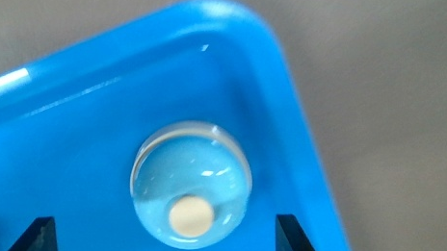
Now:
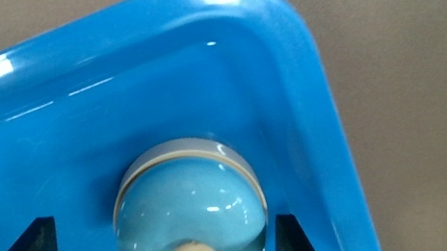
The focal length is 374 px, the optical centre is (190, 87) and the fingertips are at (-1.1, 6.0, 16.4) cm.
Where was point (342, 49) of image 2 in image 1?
[307, 54]
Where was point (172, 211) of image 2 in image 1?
[175, 174]
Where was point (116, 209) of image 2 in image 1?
[132, 175]
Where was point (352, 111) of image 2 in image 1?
[313, 101]
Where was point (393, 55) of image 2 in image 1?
[347, 58]
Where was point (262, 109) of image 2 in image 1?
[245, 99]
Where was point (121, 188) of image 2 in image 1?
[137, 159]
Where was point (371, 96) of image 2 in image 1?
[329, 90]
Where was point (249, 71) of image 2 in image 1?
[234, 70]
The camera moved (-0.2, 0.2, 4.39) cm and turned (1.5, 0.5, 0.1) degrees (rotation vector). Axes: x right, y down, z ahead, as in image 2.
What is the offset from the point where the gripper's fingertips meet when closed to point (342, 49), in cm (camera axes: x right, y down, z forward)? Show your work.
Same point in image 1: (307, 54)
Lens distortion: small
Without the rotation = (307, 54) rotated by (-1.5, -0.5, -0.1) degrees = (303, 64)
Shift in x = 303 − 342 = -39 px
Pixels from centre = 303 − 190 = 113 px
Depth = (focal length × move right − pixels from centre × move ahead) ÷ shift = (374 × (-0.2) − 113 × 4.39) ÷ (-39) = (-74.8 − 496.07) ÷ (-39) = -570.87 ÷ (-39) = 14.6 cm
Right of the camera = (x − centre x) × depth ÷ focal length = (342 − 190) × 14.6 ÷ 374 = 5.9 cm
Down from the camera = (y − centre y) × depth ÷ focal length = (49 − 87) × 14.6 ÷ 374 = -1.5 cm
Offset = (right, down, depth) − fingertips = (5.9, -1.5, 14.6) − (-1.1, 6.0, 16.4) = (7.0, -7.5, -1.8) cm
Would closing now pinch that exact spot? no
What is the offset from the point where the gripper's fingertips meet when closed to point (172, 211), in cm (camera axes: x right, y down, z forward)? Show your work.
Same point in image 1: (175, 174)
Lens distortion: small
Without the rotation = (175, 174) rotated by (-1.5, -0.5, -0.1) degrees = (172, 184)
Shift in y = 184 − 211 = -27 px
Pixels from centre = 184 − 87 = 97 px
Depth = (focal length × move down − pixels from centre × move ahead) ÷ shift = (374 × 0.2 − 97 × 4.39) ÷ (-27) = (74.8 − 425.83) ÷ (-27) = -351.03 ÷ (-27) = 13.0 cm
Right of the camera = (x − centre x) × depth ÷ focal length = (172 − 190) × 13.0 ÷ 374 = -0.6 cm
Down from the camera = (y − centre y) × depth ÷ focal length = (211 − 87) × 13.0 ÷ 374 = 4.3 cm
Offset = (right, down, depth) − fingertips = (-0.6, 4.3, 13.0) − (-1.1, 6.0, 16.4) = (0.5, -1.7, -3.4) cm
Would closing now pinch that exact spot? no
